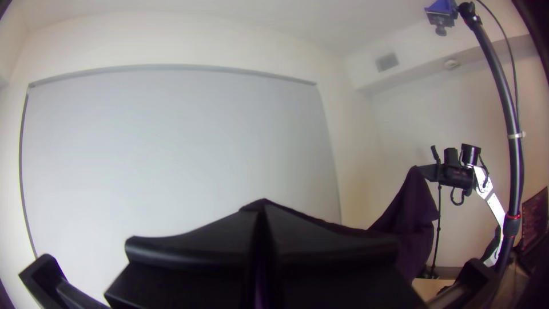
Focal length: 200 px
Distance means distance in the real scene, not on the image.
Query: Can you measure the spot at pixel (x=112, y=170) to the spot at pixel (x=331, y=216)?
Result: Somewhere around 1.30 meters.
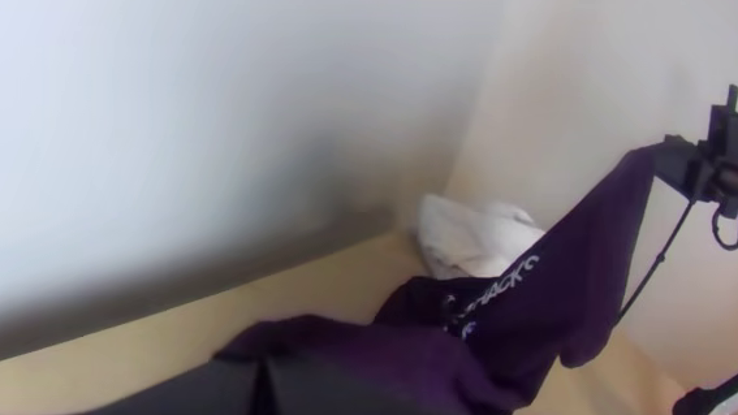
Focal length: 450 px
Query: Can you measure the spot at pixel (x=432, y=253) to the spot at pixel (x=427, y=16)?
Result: Somewhere around 0.52 meters.
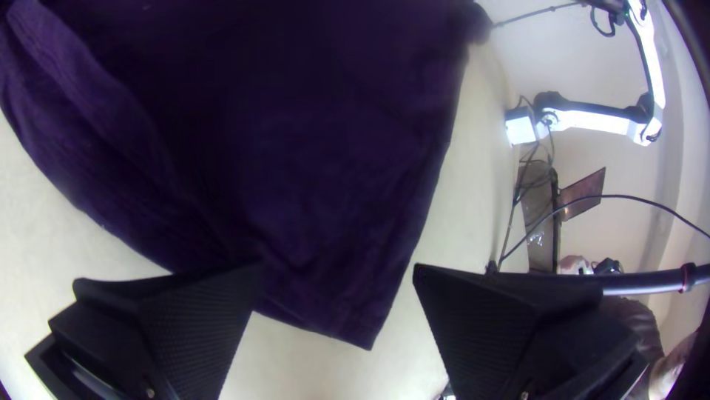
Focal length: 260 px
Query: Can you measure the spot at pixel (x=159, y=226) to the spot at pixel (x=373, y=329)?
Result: Somewhere around 0.15 meters.
